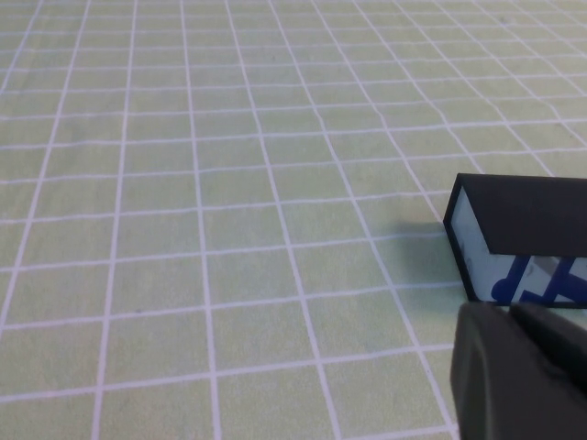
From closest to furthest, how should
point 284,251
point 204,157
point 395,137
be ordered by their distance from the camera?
point 284,251, point 204,157, point 395,137

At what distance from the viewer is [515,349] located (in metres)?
0.089

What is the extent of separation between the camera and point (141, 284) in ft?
0.959

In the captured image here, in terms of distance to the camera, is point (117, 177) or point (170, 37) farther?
point (170, 37)

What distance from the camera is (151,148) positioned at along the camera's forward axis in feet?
1.295

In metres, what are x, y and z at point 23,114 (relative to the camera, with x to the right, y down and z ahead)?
(-0.202, -0.087, 0.423)

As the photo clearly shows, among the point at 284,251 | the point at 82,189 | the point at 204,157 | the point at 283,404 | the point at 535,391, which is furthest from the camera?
the point at 204,157

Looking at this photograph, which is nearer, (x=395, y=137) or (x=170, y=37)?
(x=395, y=137)

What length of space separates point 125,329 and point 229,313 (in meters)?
0.051

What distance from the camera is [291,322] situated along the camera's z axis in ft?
0.908

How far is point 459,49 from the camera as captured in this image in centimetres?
55.9

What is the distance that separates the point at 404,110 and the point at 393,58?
10.3 centimetres

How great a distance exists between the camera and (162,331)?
0.883 ft

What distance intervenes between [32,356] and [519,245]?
0.234 meters

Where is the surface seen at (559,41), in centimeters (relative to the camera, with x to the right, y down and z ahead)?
(28.2, -19.7, 58.6)

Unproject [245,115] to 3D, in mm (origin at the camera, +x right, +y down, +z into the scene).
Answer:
(-35, -89, 437)

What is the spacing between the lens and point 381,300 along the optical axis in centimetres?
29.1

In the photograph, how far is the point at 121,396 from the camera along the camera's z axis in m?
0.241

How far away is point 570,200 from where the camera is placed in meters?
0.296

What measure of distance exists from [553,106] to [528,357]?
1.457 ft

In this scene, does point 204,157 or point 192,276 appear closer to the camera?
point 192,276

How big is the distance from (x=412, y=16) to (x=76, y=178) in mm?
429

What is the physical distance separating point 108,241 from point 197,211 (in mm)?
56
